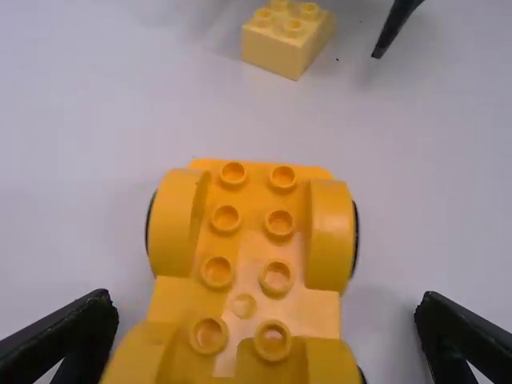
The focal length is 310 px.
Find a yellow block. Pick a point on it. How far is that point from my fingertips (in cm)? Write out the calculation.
Where the fingertips would meet: at (264, 308), depth: about 9.5 cm
Yellow block: at (285, 35), depth: about 14.6 cm
Ahead = object depth - fingertip depth = 14.6 - 9.5 = 5.1 cm
Right of the fingertips: about 1.0 cm
Down from the fingertips: about -10.9 cm
Total distance = sqrt(ahead^2 + right^2 + down^2) = sqrt(5.1^2 + 1.0^2 + (-10.9)^2) = 12.1 cm
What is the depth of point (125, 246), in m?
0.112
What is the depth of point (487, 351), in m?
0.066
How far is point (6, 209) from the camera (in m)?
0.118
